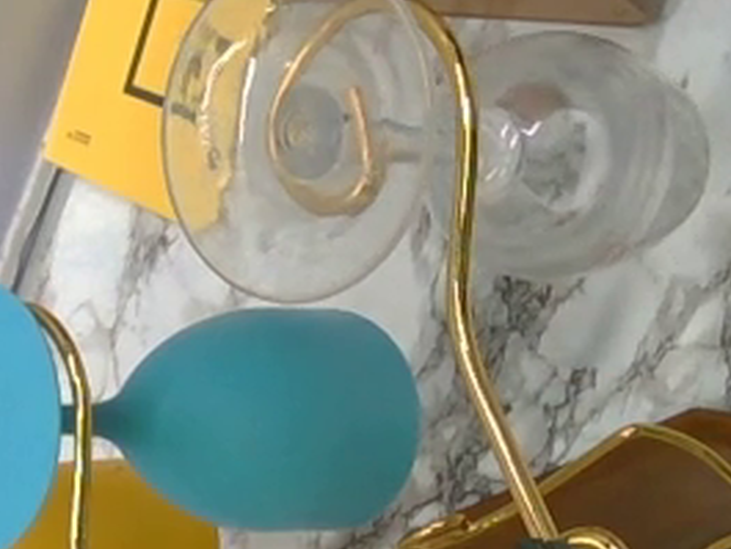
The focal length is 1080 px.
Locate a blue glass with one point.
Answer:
(263, 417)

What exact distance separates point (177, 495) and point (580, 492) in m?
0.19

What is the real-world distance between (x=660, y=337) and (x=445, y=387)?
0.331ft

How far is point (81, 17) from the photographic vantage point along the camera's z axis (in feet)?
2.24

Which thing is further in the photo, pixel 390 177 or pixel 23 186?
pixel 23 186

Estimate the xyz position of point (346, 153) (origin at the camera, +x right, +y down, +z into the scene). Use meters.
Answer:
(-0.004, -0.024, 0.226)

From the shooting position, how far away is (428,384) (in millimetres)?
515

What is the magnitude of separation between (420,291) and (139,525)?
180mm

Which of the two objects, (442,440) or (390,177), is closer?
(390,177)

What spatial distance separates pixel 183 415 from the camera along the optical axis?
0.33m

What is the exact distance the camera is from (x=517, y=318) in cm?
49.5

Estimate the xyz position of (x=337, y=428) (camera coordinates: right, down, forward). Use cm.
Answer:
(-1.0, 5.2, 36.3)

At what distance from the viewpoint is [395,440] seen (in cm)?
38.6

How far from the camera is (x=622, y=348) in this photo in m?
0.47

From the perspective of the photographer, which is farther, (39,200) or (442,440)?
(39,200)

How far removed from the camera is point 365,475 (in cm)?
37.9

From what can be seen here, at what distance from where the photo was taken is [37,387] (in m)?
0.27

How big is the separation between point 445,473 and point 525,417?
0.05 metres
